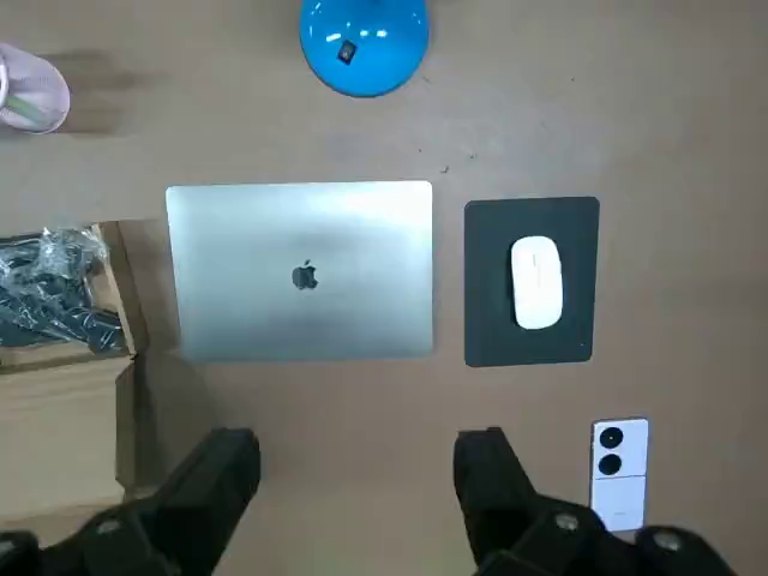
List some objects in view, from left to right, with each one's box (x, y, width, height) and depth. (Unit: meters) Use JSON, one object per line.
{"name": "white mesh pen holder", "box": [0, 43, 71, 90], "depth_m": 0.462}
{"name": "clear plastic bag", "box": [0, 229, 125, 123], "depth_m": 0.519}
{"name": "cardboard box", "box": [0, 222, 148, 307], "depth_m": 0.519}
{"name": "silver laptop", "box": [167, 181, 266, 180], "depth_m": 0.555}
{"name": "blue lamp base", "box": [300, 0, 128, 97], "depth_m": 0.499}
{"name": "black mouse pad", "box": [464, 197, 136, 170], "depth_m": 0.583}
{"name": "white computer mouse", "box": [511, 236, 52, 94], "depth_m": 0.541}

